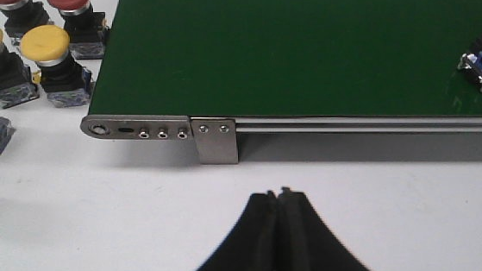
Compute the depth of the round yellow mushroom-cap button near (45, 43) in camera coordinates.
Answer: It's about 34.5 centimeters away.
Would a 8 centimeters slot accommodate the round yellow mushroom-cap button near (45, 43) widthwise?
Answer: Yes.
